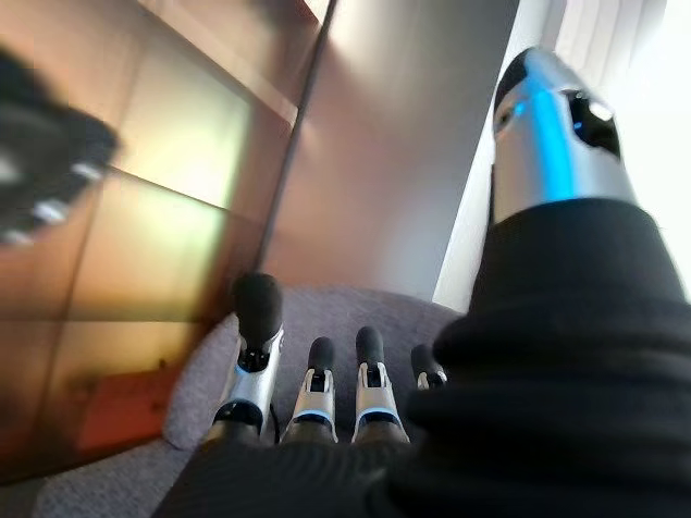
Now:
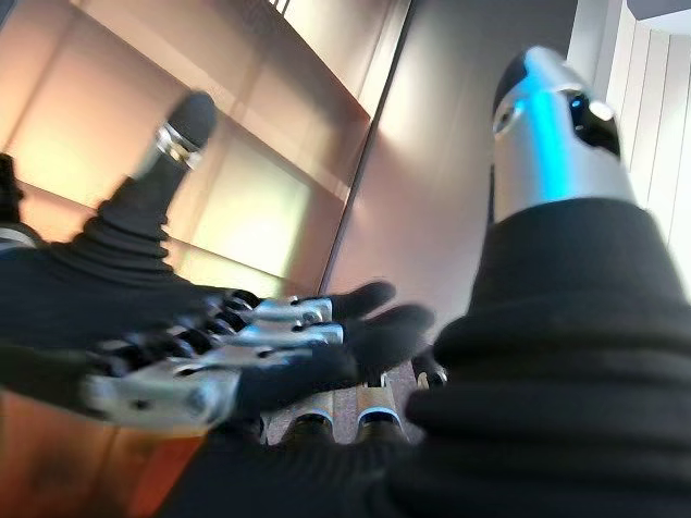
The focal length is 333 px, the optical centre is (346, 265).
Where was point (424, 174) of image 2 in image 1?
[377, 94]
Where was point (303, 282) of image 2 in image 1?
[248, 214]
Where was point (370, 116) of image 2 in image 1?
[318, 21]
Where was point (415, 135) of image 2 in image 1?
[367, 48]
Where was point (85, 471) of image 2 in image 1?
[21, 412]
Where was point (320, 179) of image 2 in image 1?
[261, 94]
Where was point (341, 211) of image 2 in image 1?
[287, 135]
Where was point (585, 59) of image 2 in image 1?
out of view
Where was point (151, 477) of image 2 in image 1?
[98, 412]
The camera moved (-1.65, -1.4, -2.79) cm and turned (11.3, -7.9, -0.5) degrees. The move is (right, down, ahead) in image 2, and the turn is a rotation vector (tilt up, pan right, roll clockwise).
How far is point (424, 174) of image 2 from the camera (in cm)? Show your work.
In image 1: (377, 94)
Lens distortion: small
Without the rotation = (377, 94) rotated by (-11.3, 7.9, 0.5) degrees = (421, 168)
Parallax in y = 168 - 174 = -6 px, too small to triangulate
Estimated depth: about 137.3 cm
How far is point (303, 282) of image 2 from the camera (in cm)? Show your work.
In image 1: (248, 214)
Lens distortion: small
Without the rotation = (248, 214) rotated by (-11.3, 7.9, 0.5) degrees = (297, 280)
Parallax in x = 297 - 303 = -6 px, too small to triangulate
Estimated depth: about 142.0 cm
